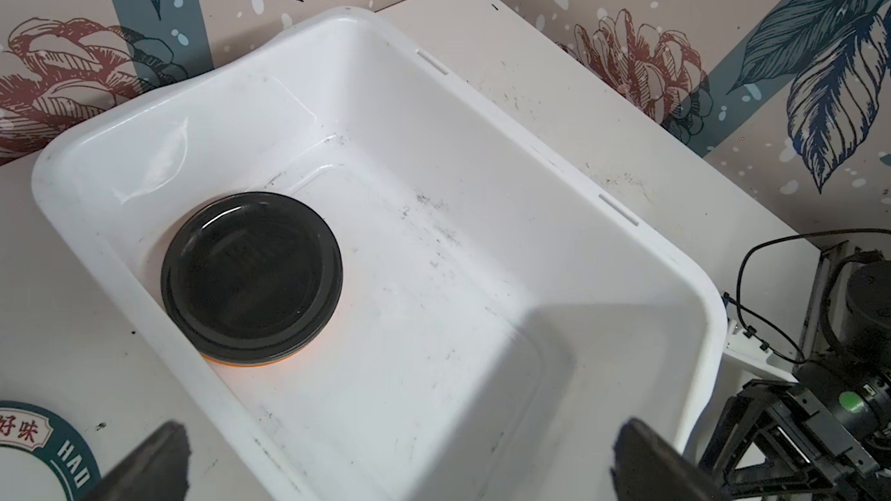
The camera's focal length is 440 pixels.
To grasp the white plastic bin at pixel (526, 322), the jaws have to slide right.
Ignoring sideways offset, the white plastic bin is ahead of the fingertips along the tool axis by 0.285 m.
